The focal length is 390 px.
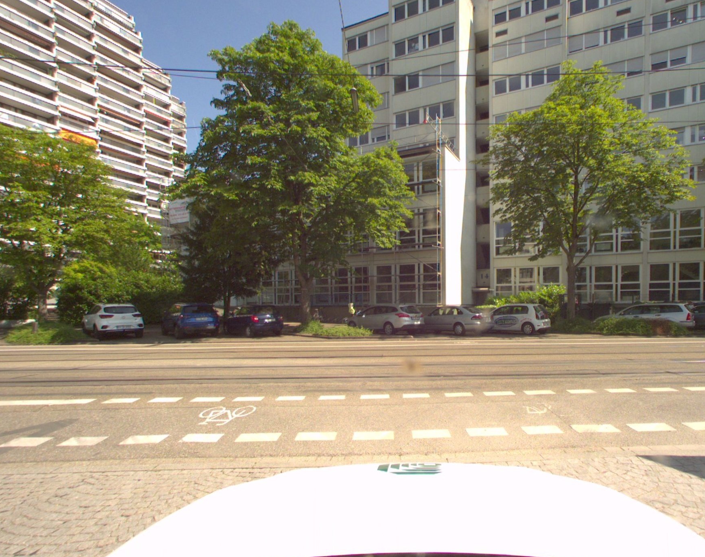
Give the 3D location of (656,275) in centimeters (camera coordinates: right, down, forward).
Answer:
(2499, -36, 2940)

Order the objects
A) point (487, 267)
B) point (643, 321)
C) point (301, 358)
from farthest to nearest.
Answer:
point (487, 267)
point (643, 321)
point (301, 358)

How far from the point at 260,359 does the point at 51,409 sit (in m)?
5.09

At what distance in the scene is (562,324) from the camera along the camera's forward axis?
18485 millimetres

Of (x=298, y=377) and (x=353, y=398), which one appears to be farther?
(x=298, y=377)

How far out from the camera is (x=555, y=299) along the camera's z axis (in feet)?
77.1

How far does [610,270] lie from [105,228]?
3579 cm

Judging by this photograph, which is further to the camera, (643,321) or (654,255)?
(654,255)

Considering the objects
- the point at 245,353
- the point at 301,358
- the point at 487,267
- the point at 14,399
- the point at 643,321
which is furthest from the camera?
the point at 487,267

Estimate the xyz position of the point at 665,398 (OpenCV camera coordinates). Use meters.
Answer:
(4.92, 1.84, 5.43)

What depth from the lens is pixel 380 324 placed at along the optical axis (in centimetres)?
1843

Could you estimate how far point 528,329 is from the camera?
56.1ft

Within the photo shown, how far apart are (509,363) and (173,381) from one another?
748cm

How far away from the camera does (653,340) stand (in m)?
13.7

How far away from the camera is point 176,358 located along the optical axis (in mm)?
11733

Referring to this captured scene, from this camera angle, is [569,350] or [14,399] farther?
[569,350]

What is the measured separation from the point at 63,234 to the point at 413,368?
2209 centimetres

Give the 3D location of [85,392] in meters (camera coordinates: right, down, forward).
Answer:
(-4.82, 2.10, 7.77)

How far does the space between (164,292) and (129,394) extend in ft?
71.6

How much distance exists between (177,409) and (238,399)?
0.91 metres

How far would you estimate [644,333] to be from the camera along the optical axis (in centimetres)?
1534

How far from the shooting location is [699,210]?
1013 inches

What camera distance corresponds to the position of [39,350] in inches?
594
